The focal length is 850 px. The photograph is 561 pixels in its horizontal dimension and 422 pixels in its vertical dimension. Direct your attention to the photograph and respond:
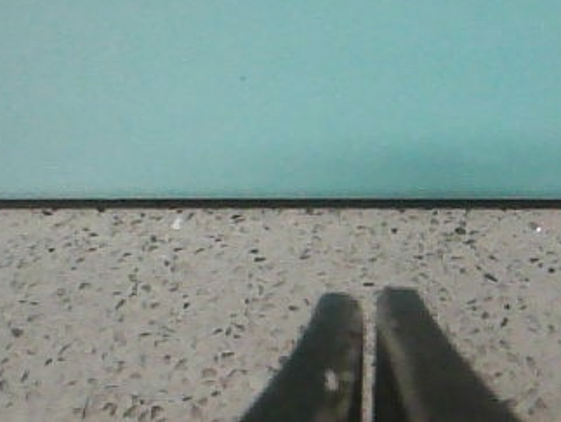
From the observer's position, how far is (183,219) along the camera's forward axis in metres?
0.21

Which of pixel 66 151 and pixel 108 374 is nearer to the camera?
pixel 108 374

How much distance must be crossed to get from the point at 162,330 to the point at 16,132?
0.06m

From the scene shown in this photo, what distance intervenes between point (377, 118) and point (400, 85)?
1.1 cm

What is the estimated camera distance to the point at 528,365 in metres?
0.17

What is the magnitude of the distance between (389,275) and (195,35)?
68 mm

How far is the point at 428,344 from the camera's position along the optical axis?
0.10 meters

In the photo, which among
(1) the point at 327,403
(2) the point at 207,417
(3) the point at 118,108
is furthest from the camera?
(3) the point at 118,108

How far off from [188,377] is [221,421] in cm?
1.3

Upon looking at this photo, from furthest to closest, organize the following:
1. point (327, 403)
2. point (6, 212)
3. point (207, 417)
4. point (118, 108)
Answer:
point (6, 212), point (118, 108), point (207, 417), point (327, 403)

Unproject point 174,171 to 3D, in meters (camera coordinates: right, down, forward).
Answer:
(-0.025, -0.010, 0.207)

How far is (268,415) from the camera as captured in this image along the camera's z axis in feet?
0.27

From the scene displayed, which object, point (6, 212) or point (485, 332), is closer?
point (485, 332)

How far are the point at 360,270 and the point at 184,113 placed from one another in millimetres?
53

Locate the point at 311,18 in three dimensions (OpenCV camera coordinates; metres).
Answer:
(0.006, -0.039, 0.172)

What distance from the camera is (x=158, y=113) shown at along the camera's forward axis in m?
0.19

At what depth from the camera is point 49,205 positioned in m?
0.22

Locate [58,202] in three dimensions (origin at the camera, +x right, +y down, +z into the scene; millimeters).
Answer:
(-56, -2, 223)

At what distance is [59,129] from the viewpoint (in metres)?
0.20

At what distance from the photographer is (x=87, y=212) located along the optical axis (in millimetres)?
219

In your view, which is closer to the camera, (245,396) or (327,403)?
(327,403)

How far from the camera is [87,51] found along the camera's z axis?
184mm

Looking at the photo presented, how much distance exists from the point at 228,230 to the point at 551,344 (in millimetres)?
80
